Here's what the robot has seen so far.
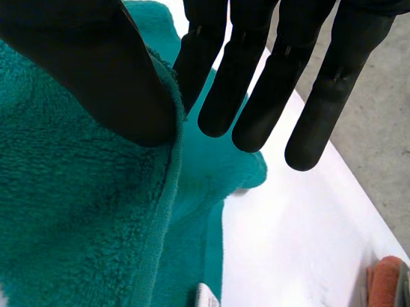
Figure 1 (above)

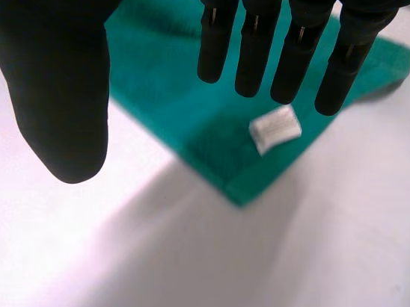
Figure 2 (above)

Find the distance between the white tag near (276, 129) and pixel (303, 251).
0.092 metres.
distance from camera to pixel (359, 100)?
0.292 metres.
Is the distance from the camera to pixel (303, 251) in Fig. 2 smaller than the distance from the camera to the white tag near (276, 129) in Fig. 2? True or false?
True.
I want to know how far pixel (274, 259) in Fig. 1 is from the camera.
0.273 metres.
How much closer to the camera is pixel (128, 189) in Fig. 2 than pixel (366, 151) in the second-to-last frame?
0.388 metres.
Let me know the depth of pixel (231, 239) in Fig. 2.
0.186 metres.
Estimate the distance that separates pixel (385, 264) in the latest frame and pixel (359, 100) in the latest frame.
0.169 metres.
